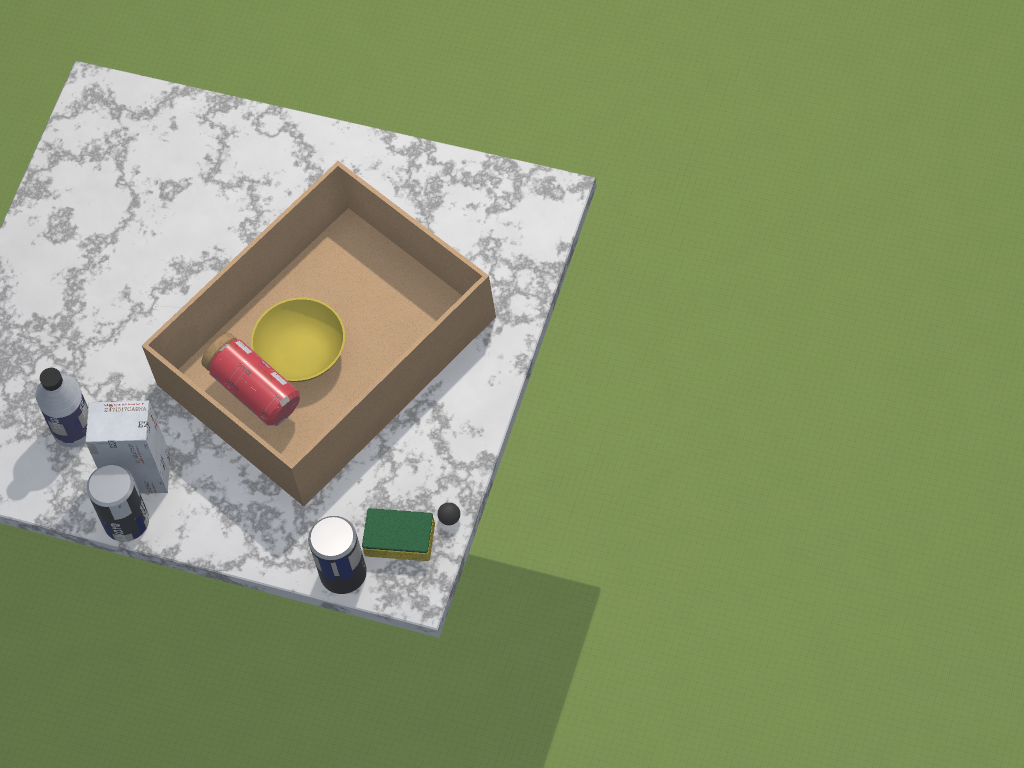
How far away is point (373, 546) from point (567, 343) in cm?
119.1

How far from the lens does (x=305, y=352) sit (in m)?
4.327

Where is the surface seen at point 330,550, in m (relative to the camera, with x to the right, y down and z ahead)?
(-0.245, 0.225, 4.048)

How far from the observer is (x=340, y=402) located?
168.85 inches

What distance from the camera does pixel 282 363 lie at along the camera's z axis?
432.1 centimetres

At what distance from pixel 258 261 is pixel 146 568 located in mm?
969

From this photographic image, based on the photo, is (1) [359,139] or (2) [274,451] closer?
(2) [274,451]

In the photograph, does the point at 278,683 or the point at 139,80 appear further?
the point at 278,683

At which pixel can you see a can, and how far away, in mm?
(337, 554), 4044 mm

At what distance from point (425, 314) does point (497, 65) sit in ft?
4.271

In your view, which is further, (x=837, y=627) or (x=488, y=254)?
(x=837, y=627)

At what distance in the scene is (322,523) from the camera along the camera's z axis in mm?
4068

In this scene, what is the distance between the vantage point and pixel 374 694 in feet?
16.329

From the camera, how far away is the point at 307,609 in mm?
5060

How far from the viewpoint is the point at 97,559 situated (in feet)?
16.848

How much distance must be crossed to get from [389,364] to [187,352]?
0.293 meters

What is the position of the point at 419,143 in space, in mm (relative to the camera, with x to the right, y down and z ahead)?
(-139, -361, 4489)

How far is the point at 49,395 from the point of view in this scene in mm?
4182
